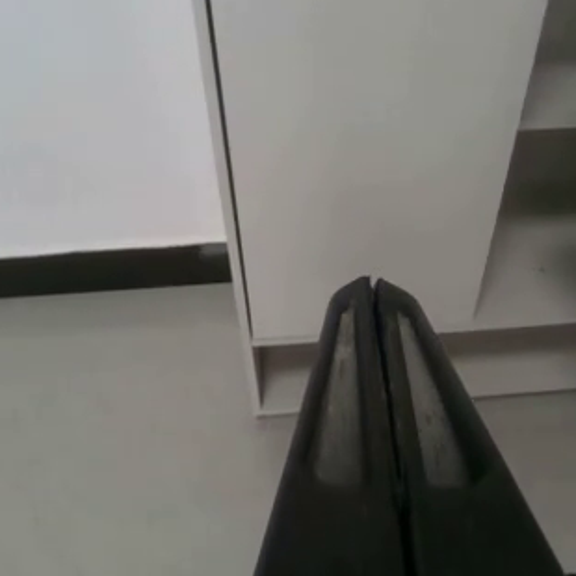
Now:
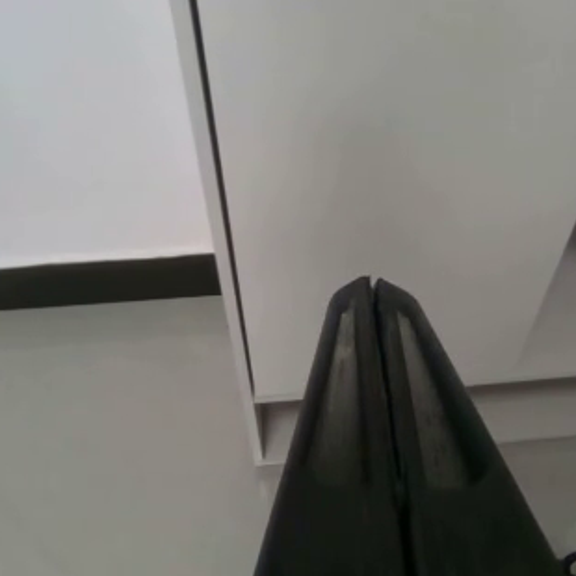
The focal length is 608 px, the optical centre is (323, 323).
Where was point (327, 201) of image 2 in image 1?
[312, 154]
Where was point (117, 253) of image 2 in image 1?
[137, 242]
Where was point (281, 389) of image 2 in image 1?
[279, 332]
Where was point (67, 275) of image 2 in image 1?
[92, 262]
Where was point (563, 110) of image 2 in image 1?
[485, 80]
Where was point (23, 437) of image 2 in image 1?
[52, 396]
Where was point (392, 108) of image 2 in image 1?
[358, 78]
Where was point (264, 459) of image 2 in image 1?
[262, 409]
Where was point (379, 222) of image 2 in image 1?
[353, 172]
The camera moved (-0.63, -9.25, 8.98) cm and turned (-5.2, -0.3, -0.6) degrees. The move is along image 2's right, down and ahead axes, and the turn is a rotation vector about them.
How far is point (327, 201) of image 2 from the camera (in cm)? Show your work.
Match in image 1: (312, 154)
Lens distortion: small
Without the rotation = (312, 154) rotated by (5.2, 0.3, 0.6) degrees = (317, 93)
Disparity in y = 93 - 201 = -108 px
Pixels from centre = 93 - 323 = -230 px
Depth = (focal length * move down - pixels from centre * move ahead) / disparity = (608 * (-9.25) - (-230) * 8.98) / (-108) = (-5624 - (-2065.4)) / (-108) = -3558.6 / (-108) = 32.9 cm
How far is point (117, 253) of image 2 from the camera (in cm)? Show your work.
Match in image 1: (137, 242)
Lens distortion: small
Without the rotation = (137, 242) rotated by (5.2, 0.3, 0.6) degrees = (139, 183)
Disparity in y = 183 - 253 = -70 px
Pixels from centre = 183 - 323 = -140 px
Depth = (focal length * move down - pixels from centre * move ahead) / disparity = (608 * (-9.25) - (-140) * 8.98) / (-70) = (-5624 - (-1257.2)) / (-70) = -4366.8 / (-70) = 62.4 cm
